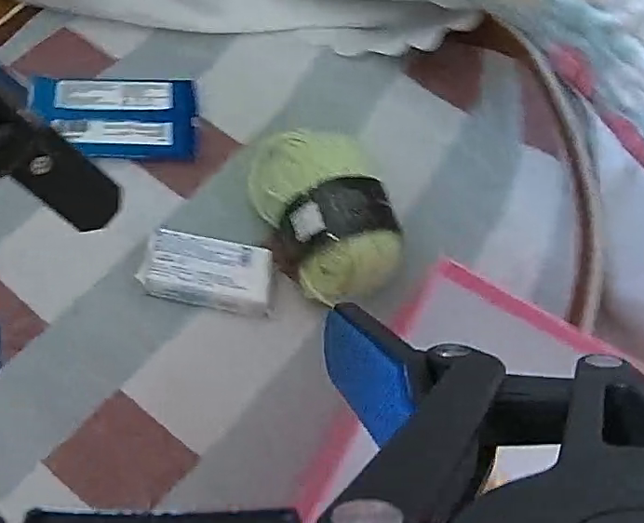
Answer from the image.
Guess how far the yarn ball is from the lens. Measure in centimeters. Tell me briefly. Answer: Along the camera's viewing axis, the yarn ball is 44 cm out.
